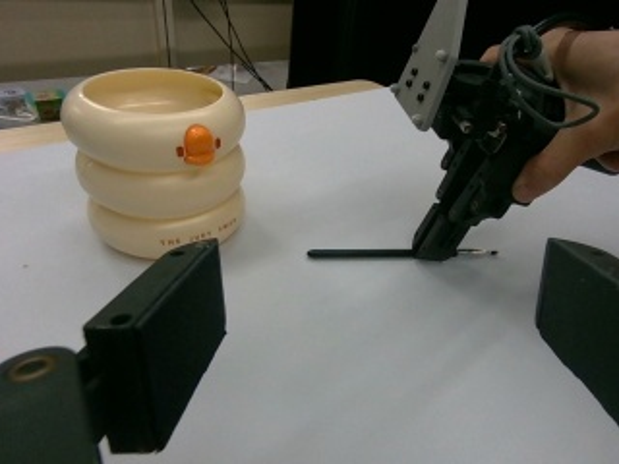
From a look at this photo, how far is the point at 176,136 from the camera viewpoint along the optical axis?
0.765 ft

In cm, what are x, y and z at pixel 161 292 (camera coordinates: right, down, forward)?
(-2.5, 1.1, 7.5)

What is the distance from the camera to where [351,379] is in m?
0.226

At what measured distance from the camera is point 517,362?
0.798 ft

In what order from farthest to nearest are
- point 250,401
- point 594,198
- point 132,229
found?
point 594,198 > point 132,229 > point 250,401

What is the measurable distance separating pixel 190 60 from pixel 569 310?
5.614ft

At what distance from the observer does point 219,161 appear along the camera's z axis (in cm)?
26.4

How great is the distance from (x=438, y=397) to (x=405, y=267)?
104 millimetres

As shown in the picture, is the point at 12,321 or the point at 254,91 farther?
the point at 254,91

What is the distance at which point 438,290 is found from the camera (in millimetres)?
288

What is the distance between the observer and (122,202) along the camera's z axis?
0.255m

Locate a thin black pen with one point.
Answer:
(364, 254)

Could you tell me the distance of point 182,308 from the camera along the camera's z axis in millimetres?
80

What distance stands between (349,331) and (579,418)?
13.6cm

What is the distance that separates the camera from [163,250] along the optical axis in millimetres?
274

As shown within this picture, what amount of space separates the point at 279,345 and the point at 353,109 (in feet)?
1.273

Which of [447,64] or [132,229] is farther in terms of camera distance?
[132,229]

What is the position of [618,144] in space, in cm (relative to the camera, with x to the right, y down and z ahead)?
(16.6, -4.8, 21.0)
